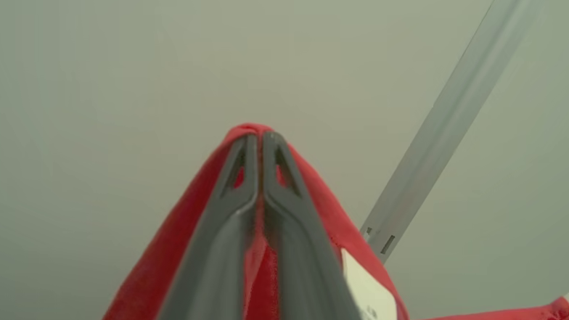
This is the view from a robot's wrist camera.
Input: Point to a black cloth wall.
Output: not visible
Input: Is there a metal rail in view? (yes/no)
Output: yes
